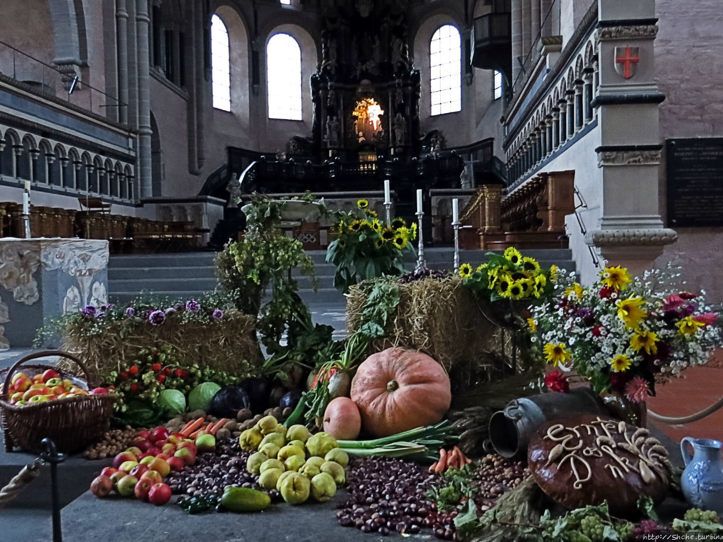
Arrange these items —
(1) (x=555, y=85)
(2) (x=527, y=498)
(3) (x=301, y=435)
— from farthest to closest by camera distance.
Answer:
1. (1) (x=555, y=85)
2. (3) (x=301, y=435)
3. (2) (x=527, y=498)

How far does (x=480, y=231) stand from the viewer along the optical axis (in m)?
11.1

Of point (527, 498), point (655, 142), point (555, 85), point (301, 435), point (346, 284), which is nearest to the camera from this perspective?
point (527, 498)

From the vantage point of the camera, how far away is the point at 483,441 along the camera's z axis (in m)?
3.37

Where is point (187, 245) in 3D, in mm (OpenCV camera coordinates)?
(-4345, -647, 16795)

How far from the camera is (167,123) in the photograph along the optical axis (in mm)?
22966

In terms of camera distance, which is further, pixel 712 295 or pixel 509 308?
pixel 712 295

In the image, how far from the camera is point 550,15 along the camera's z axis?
15197mm

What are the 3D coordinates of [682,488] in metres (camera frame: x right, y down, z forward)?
(1.23, 0.83, 2.58)

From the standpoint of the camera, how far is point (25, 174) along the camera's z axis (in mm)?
13919

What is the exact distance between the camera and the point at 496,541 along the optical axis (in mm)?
2332

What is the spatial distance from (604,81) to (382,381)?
558 cm

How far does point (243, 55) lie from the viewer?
27.8 metres

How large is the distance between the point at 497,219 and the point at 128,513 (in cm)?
921

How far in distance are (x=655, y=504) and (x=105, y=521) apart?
214 centimetres

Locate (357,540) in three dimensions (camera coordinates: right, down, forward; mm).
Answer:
(-15, 998, 2490)

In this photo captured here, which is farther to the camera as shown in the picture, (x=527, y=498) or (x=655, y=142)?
(x=655, y=142)

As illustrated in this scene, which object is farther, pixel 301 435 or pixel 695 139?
pixel 695 139

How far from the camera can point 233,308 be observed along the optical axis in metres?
4.77

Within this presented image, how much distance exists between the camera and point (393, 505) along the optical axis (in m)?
2.72

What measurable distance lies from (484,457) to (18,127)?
13441 mm

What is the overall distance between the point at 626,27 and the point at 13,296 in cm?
712

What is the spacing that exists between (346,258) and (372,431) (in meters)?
1.46
